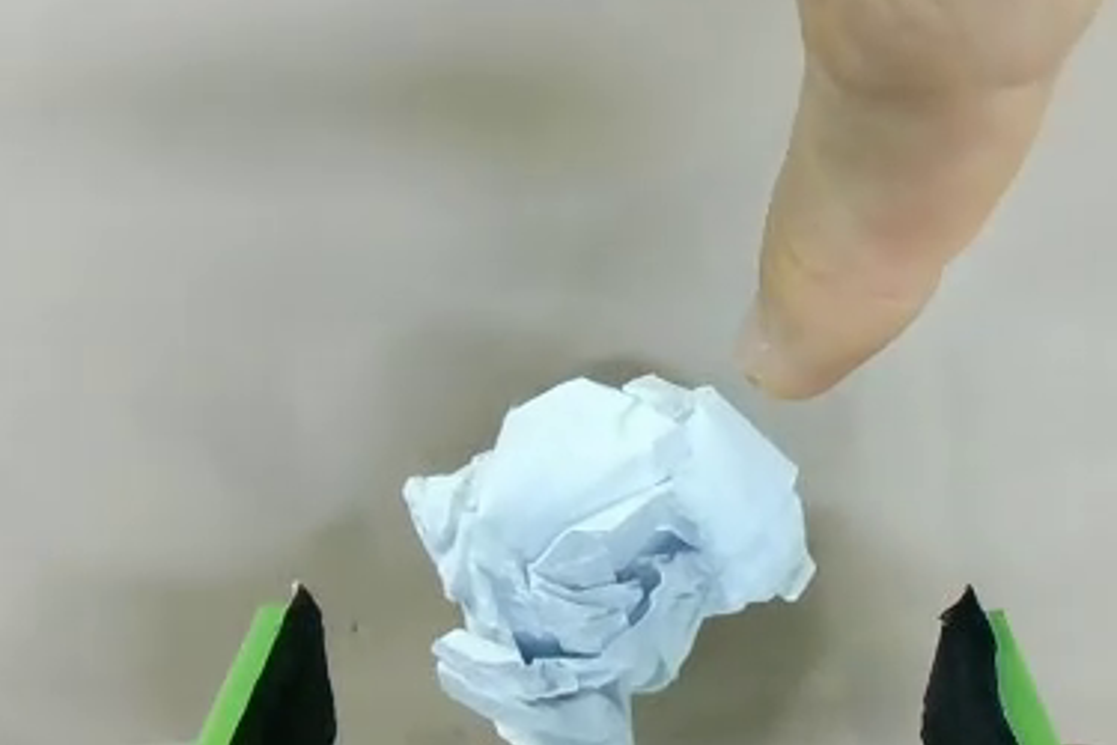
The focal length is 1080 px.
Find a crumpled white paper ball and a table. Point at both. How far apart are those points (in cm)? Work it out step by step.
Crumpled white paper ball: at (618, 567), depth ≈ 14.6 cm
Table: at (58, 224), depth ≈ 16.3 cm
Offset across the image ≈ 10.3 cm
Depth offset = 16.3 - 14.6 = 1.7 cm
Total distance = √(offset across the image² + depth offset²) = √(10.3² + 1.7²) = 10.4 cm
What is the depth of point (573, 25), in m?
0.167
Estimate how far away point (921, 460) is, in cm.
17.7
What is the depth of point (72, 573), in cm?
16.8
